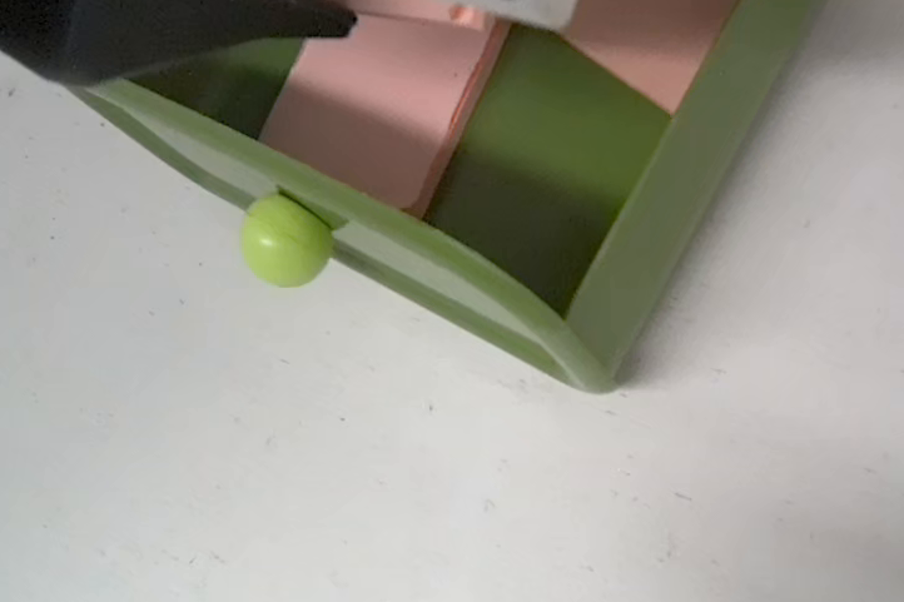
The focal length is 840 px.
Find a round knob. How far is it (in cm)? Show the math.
Location: (289, 244)
Edge pixels: (245, 215), (320, 271)
Apparent size = sqrt((320 - 245)^2 + (271 - 215)^2) = 94 px
Physical size: about 2.3 cm
Depth = focal length * physical size / apparent size = 840 * 2.3 / 94 = 20.6 cm
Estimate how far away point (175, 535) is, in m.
0.256
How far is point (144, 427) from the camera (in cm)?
27.6
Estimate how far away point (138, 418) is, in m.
0.278
